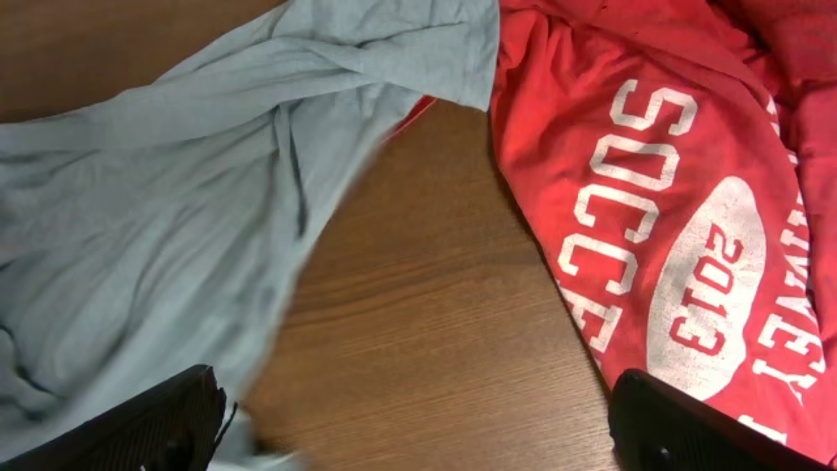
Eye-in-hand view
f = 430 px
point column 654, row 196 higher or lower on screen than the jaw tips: Higher.
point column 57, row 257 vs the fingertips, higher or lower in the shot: Higher.
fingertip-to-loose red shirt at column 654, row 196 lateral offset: 149 millimetres to the right.
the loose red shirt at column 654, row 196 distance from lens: 264 millimetres.
